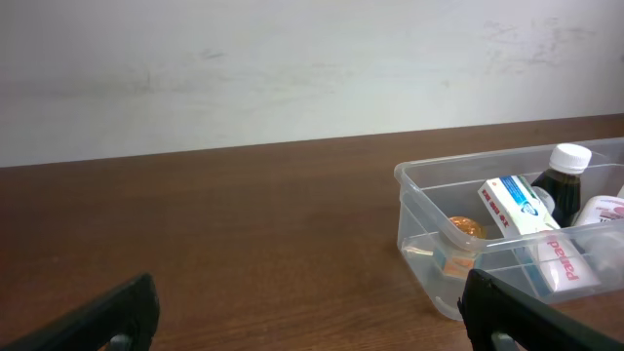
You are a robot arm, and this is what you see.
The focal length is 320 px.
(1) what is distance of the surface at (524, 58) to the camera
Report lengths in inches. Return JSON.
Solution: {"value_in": 25.5}
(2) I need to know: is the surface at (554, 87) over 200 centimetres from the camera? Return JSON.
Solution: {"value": false}
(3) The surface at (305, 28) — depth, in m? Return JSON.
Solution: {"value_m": 0.546}
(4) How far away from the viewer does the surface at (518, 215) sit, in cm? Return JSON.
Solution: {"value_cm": 31.8}
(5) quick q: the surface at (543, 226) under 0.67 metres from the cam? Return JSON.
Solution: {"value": true}
